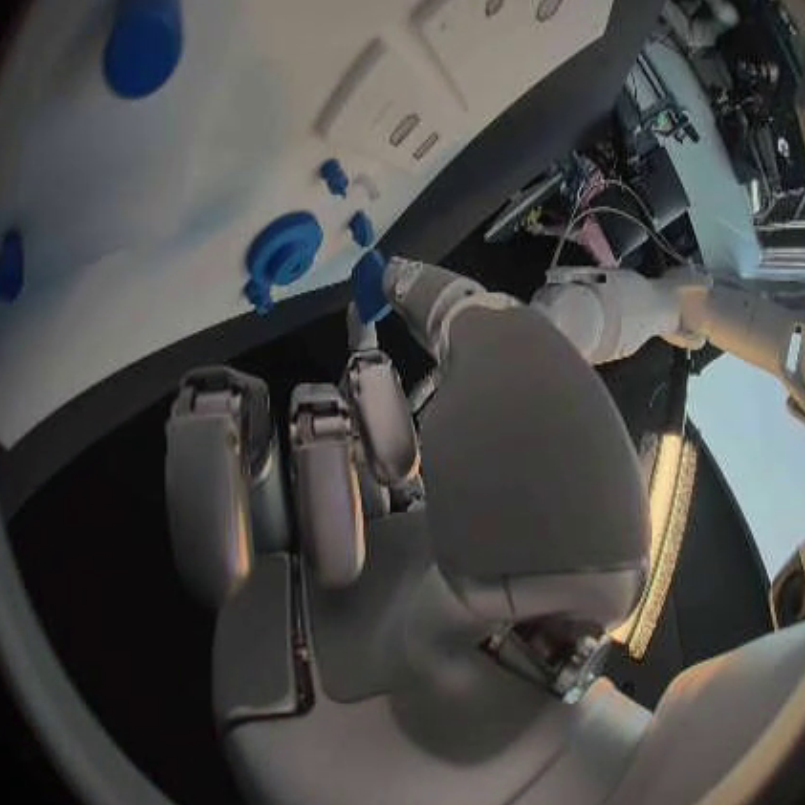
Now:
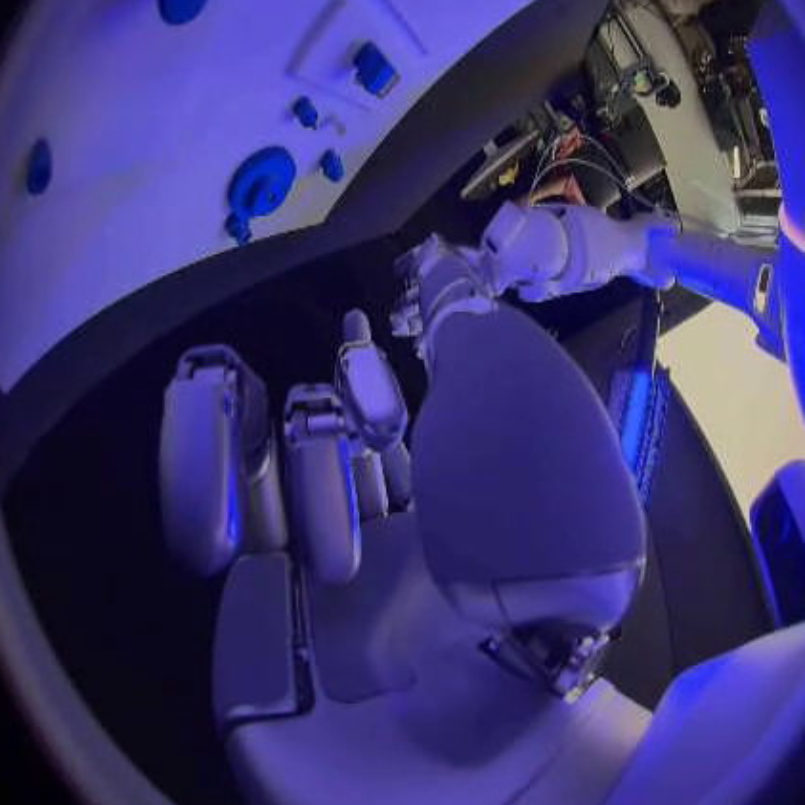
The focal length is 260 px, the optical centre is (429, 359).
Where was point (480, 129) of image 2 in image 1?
[512, 182]
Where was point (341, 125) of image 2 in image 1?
[373, 187]
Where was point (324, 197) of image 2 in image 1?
[352, 256]
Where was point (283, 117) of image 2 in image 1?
[309, 181]
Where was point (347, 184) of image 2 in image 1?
[376, 242]
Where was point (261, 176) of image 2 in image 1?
[284, 244]
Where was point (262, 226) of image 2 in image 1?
[286, 288]
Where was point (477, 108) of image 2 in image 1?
[510, 162]
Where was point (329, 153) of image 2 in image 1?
[359, 215]
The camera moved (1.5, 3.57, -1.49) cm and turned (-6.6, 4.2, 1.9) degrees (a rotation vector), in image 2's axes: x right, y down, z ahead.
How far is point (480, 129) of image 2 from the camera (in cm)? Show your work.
In image 1: (512, 182)
Lens distortion: too large to triangulate
Depth by eye ~ 42.0 cm
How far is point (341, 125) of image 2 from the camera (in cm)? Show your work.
In image 1: (373, 187)
Lens distortion: too large to triangulate
Depth by eye ~ 18.7 cm
